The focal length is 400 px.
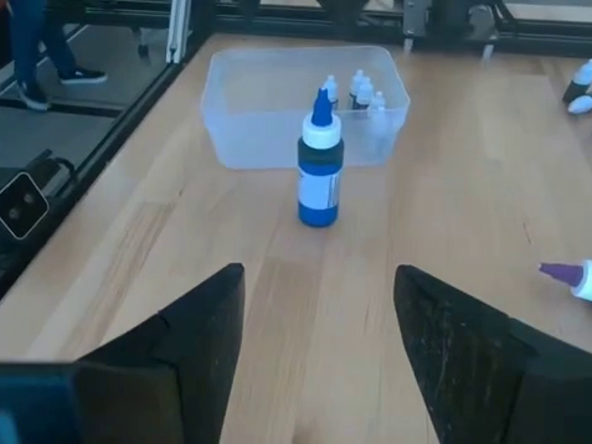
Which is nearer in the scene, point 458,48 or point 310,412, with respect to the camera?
point 310,412

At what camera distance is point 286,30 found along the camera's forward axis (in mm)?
595

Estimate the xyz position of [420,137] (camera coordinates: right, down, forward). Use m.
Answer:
(0.132, -0.091, 0.429)

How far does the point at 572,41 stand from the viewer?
541mm

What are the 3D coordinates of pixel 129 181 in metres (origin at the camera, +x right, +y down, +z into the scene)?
(-0.162, -0.039, 0.384)

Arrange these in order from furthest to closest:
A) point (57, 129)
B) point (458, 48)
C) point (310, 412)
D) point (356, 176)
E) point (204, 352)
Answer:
point (57, 129)
point (458, 48)
point (356, 176)
point (310, 412)
point (204, 352)

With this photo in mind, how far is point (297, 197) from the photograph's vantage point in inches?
14.49

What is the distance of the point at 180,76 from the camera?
0.529 meters

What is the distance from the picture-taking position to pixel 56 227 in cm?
34.8

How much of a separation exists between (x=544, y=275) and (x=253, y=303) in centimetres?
22.2

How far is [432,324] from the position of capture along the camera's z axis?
0.272 ft

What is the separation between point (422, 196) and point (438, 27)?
12.49 inches

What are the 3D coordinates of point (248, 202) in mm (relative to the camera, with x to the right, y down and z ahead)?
(-43, -18, 363)

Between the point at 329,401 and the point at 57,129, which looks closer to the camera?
the point at 329,401

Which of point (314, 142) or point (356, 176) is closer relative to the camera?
point (314, 142)

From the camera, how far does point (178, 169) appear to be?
1.301ft

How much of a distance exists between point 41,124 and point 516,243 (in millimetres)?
2100

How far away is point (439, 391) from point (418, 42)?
578mm

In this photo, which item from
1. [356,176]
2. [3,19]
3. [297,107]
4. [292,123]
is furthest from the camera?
[3,19]

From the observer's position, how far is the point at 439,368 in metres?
0.081

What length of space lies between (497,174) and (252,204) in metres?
0.236

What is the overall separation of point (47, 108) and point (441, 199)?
2.140 m

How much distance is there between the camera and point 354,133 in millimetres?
359
